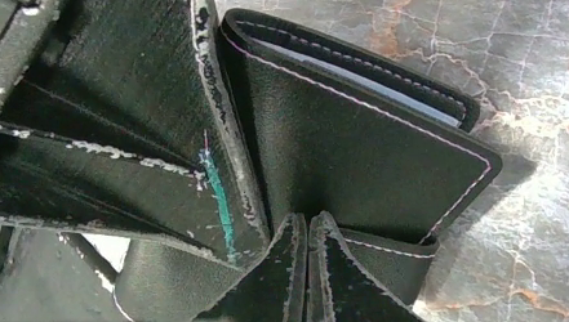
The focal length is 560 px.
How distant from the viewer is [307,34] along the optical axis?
0.442ft

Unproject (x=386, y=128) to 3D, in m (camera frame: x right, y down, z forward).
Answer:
(0.024, -0.008, 0.131)

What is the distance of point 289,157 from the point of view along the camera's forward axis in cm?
13.7

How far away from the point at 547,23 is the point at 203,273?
0.386ft

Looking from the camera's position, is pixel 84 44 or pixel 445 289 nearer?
pixel 84 44

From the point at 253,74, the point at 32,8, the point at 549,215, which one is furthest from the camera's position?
the point at 549,215

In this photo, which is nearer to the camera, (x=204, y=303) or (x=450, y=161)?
(x=450, y=161)

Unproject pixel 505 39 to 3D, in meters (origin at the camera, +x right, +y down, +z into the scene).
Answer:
(0.062, -0.034, 0.154)

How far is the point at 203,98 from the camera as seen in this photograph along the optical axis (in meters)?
0.12

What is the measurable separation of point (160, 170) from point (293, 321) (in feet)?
0.20

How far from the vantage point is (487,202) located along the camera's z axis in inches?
6.09

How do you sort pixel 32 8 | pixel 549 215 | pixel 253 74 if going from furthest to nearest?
pixel 549 215 > pixel 253 74 > pixel 32 8

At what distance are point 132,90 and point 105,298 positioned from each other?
0.527 ft

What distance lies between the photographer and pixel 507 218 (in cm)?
15.1

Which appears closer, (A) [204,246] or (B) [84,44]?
(B) [84,44]

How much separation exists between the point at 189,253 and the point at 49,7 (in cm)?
8.6

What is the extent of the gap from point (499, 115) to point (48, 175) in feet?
0.39

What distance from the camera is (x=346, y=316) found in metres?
0.08

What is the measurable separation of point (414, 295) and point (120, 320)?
0.14 m

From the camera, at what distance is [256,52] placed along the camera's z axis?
0.397ft

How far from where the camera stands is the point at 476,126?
15.7 cm

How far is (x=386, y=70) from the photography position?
0.464ft

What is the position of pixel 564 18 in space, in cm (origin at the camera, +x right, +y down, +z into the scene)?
(7.5, -3.8, 14.5)
